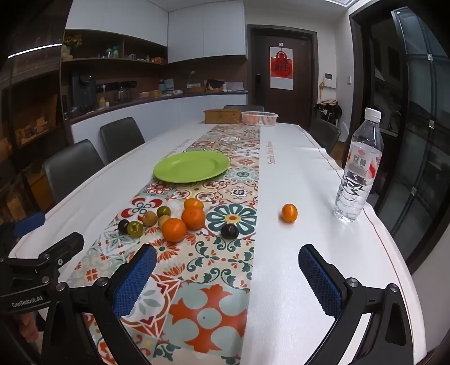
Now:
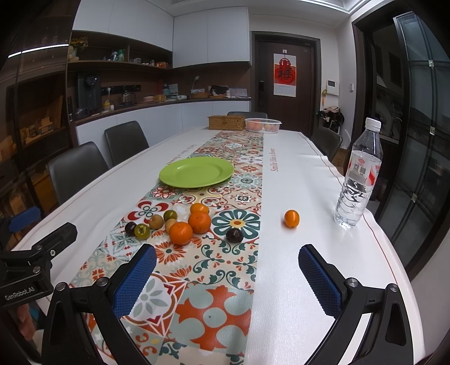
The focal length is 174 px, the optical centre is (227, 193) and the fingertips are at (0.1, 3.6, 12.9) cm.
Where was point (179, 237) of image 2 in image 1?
[172, 234]
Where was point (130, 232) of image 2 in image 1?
[123, 230]
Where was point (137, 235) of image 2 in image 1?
[130, 233]
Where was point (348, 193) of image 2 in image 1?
[348, 186]
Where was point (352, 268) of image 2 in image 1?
[353, 264]
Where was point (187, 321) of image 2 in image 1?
[181, 322]
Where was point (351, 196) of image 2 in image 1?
[351, 189]
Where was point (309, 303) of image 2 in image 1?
[308, 302]
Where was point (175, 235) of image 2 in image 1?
[168, 232]
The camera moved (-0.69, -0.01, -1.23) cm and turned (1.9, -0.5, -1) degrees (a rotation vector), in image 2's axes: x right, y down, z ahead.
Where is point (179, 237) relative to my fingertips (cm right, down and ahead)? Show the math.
Same point in image 1: (172, 234)
Lens distortion: small
Corrected for the turn = (172, 234) rotated by (-1.9, 0.5, 1) degrees = (172, 239)
Parallax in x = 172 − 179 = -7 px, too small to triangulate
Estimated depth ≈ 25.7 cm
Right of the camera ≈ -7.5 cm
Down from the camera ≈ 6.9 cm
Offset = (right, down, depth) − fingertips = (-7.5, 6.9, 25.7) − (0.1, 3.6, 12.9) = (-7.6, 3.3, 12.8) cm
Would the fingertips close on that exact spot? no
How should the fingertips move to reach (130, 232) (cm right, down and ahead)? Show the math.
Same point in image 1: (123, 230)
Lens distortion: too large to triangulate
Estimated depth ≈ 27.4 cm
Right of the camera ≈ -17.6 cm
Down from the camera ≈ 7.1 cm
Offset = (right, down, depth) − fingertips = (-17.6, 7.1, 27.4) − (0.1, 3.6, 12.9) = (-17.7, 3.5, 14.5) cm
Would the fingertips close on that exact spot? no
